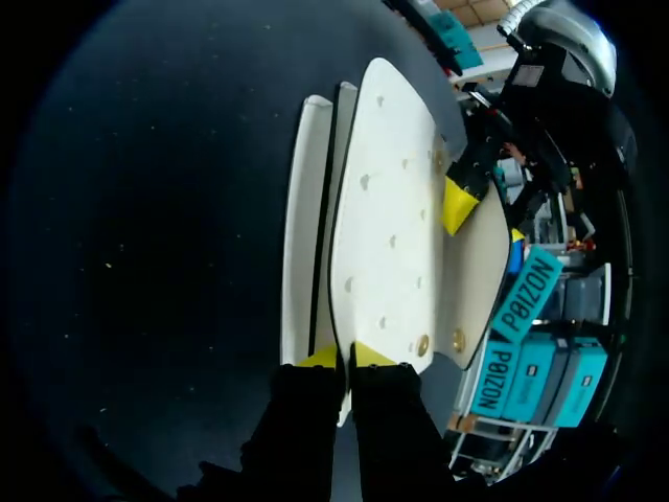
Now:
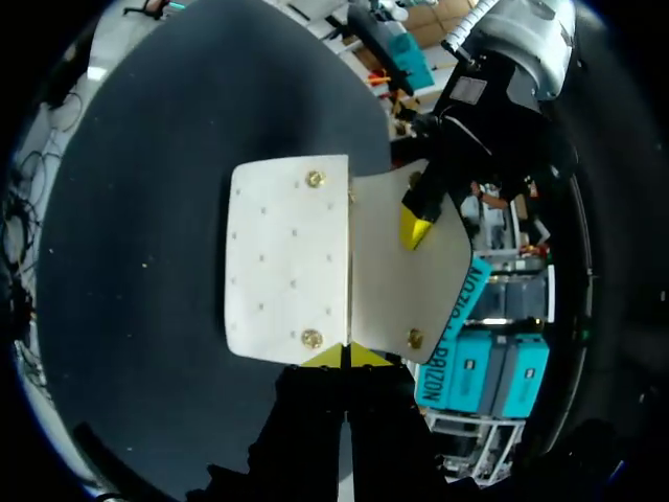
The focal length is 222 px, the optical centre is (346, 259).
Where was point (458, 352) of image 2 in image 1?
[521, 357]
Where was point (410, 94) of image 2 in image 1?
[459, 74]
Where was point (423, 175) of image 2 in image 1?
moved
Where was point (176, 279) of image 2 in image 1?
[179, 296]
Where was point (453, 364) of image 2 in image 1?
[515, 370]
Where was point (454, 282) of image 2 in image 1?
moved
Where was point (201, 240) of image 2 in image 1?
[240, 204]
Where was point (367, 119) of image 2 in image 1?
[440, 85]
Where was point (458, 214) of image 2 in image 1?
moved
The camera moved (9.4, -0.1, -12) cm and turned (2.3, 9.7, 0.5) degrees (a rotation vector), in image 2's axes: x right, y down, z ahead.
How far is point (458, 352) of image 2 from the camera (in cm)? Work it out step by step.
In image 1: (521, 357)
Lens distortion: too large to triangulate
Depth by eye ≈ 80.1 cm
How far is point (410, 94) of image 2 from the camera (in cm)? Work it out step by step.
In image 1: (459, 74)
Lens distortion: too large to triangulate
Depth by eye ≈ 110.2 cm
